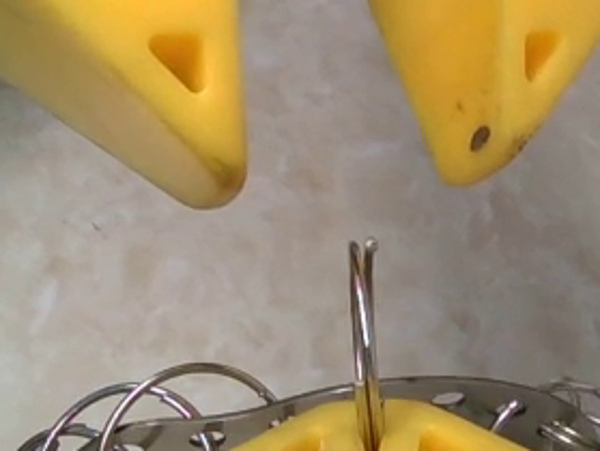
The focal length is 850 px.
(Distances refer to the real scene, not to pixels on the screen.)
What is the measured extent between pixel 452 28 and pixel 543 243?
0.405m

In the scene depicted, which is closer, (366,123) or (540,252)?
(540,252)

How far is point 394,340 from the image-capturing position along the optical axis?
0.427 m

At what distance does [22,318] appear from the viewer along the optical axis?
1.298ft

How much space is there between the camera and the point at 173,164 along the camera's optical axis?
87mm

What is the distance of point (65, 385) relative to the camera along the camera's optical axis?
0.380 metres

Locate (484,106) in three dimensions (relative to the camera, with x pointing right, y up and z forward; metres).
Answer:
(0.021, 0.014, 0.096)

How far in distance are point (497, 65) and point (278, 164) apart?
0.394 m

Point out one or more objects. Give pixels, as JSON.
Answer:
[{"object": "keyring", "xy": [362, 314]}]

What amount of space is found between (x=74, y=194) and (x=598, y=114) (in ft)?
1.162

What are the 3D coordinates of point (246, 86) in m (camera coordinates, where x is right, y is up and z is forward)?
(-0.033, 0.086, 0.522)

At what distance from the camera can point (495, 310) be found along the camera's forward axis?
0.451 metres

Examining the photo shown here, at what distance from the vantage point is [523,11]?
92 mm

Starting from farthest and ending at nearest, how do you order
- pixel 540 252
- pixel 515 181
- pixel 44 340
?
pixel 515 181 → pixel 540 252 → pixel 44 340

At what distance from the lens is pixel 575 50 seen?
95mm

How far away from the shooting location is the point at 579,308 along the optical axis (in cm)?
46.2

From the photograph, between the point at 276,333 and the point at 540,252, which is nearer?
the point at 276,333

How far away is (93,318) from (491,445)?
0.341 m
